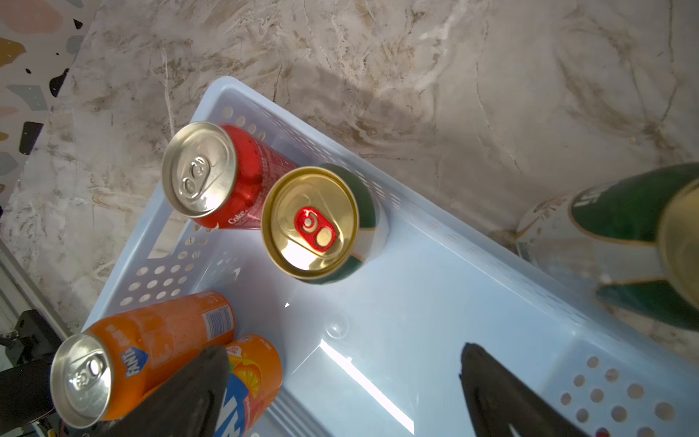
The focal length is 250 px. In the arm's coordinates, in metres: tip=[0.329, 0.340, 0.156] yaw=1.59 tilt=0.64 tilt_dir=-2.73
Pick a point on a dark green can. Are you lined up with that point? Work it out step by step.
Dark green can: pixel (313, 223)
Where the gripper would land, going straight down: (386, 296)
Offset right in the picture ≈ -0.023 m
Offset up in the picture ≈ 0.051 m
Picture right, in the arm's axes = (cos(yaw), sin(yaw)) = (cos(1.59), sin(1.59)) = (-0.019, 1.000)
Picture up, in the arm's axes = (-sin(yaw), cos(yaw)) = (-1.000, -0.019)
Move = offset right × picture right + offset up × picture up = -0.023 × (-0.019, 1.000) + 0.051 × (-1.000, -0.019) = (-0.051, -0.024) m
Target = tip + move = (0.329, 0.340) + (-0.051, -0.024) = (0.278, 0.316) m
Length of the move = √((-0.051)² + (-0.024)²) = 0.056 m
Lined up (within 0.02 m)? 0.056 ≥ 0.02, so no
